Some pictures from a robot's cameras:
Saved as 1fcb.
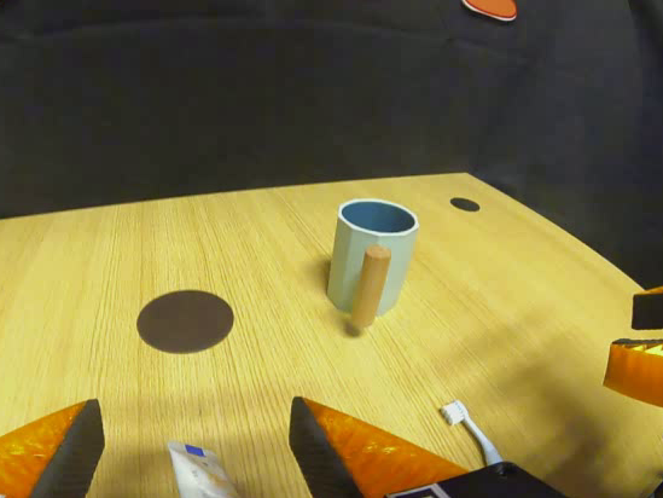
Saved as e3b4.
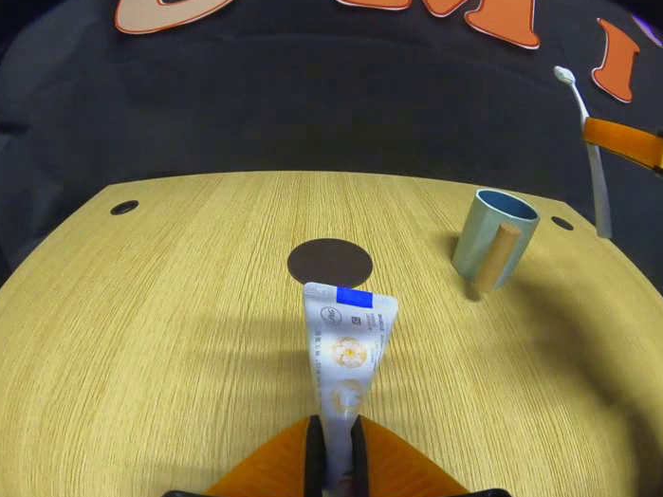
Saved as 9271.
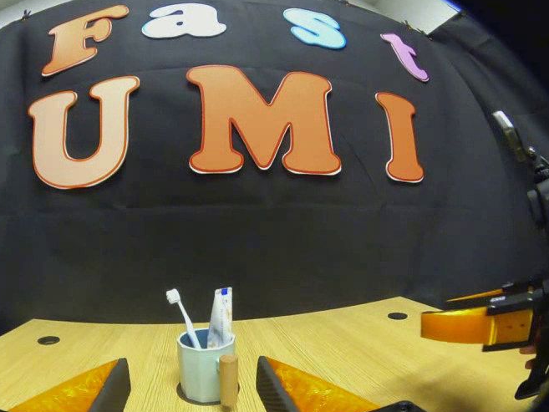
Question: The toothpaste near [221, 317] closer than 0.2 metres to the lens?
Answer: no

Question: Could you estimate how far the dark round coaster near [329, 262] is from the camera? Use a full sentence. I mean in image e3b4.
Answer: From where the picture was taken, the dark round coaster near [329, 262] is about 0.356 metres away.

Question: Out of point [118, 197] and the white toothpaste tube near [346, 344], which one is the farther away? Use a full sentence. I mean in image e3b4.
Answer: Given point [118, 197] and the white toothpaste tube near [346, 344], the farther one from the lens is point [118, 197].

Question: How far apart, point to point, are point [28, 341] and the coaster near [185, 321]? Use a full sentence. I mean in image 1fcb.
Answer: The straight-line distance between point [28, 341] and the coaster near [185, 321] is 0.138 metres.

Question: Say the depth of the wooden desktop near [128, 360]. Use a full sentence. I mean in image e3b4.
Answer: The range from the camera to the wooden desktop near [128, 360] is 0.219 metres.

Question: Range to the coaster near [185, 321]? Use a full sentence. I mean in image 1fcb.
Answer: The coaster near [185, 321] sits 0.295 metres from the camera.

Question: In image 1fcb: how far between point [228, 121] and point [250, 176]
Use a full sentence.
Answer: Taking depth into account, point [228, 121] and point [250, 176] are 0.096 metres apart.

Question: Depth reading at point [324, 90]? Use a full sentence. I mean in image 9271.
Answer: The camera is separated from point [324, 90] by 0.683 metres.

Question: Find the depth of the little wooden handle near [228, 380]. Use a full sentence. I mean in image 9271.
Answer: The little wooden handle near [228, 380] sits 0.254 metres from the camera.

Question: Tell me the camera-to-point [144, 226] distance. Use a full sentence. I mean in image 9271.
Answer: Point [144, 226] has a depth from the camera of 0.558 metres.

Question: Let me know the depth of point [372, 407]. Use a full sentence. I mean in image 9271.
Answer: From the lens, point [372, 407] is about 0.082 metres away.

